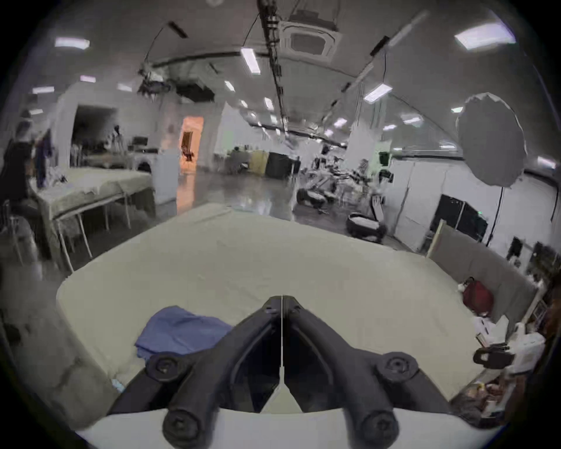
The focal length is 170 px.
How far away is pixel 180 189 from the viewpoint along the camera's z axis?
3.194 meters

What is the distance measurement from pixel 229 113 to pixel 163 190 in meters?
5.892

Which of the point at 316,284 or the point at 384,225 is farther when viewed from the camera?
the point at 384,225

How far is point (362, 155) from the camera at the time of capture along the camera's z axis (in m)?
5.264

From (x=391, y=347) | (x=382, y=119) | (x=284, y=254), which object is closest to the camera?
(x=391, y=347)

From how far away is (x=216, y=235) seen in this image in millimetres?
748

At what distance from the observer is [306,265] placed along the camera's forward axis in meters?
0.672

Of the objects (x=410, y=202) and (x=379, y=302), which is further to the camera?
(x=410, y=202)

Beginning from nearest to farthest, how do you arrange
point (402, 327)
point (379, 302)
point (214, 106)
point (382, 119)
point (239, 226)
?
point (402, 327) → point (379, 302) → point (239, 226) → point (382, 119) → point (214, 106)

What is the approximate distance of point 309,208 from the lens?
3931 mm

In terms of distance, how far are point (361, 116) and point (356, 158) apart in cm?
166.9

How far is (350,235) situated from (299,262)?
7.492ft

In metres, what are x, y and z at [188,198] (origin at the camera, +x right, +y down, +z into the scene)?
(-1.677, -0.473, 2.687)

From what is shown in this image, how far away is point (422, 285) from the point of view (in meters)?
0.655

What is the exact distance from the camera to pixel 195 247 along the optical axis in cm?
60.9

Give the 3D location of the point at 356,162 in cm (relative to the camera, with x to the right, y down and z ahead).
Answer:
(275.9, -229.9, 538.8)

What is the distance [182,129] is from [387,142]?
7827mm

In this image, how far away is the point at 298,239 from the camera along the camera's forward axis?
0.909 meters

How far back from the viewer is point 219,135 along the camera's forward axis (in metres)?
5.959

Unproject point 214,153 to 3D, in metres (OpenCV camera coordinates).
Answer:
(-2.755, -2.956, 6.149)

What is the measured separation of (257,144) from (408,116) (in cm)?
744.7

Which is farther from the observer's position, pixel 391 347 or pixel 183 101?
pixel 183 101

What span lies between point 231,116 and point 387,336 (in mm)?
8224
